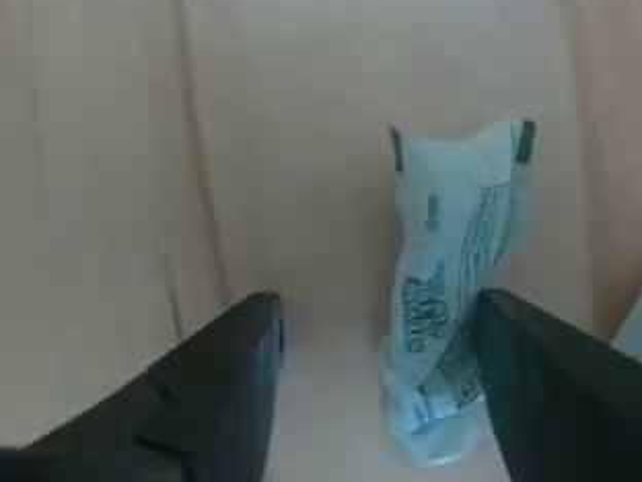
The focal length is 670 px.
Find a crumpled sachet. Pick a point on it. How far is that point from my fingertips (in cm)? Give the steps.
Where the fingertips would meet: at (380, 313), depth ≈ 10.9 cm
Crumpled sachet: at (447, 310), depth ≈ 10.3 cm
Forward = object depth - fingertip depth = 10.3 - 10.9 = -0.6 cm
Right of the fingertips ≈ 1.0 cm
Down from the fingertips ≈ -0.2 cm
Straight-line distance = √(forward² + right² + down²) = √((-0.6)² + 1.0² + (-0.2)²) = 1.2 cm
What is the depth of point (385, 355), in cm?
10.7
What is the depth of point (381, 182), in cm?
10.5
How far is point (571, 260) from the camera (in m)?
0.109
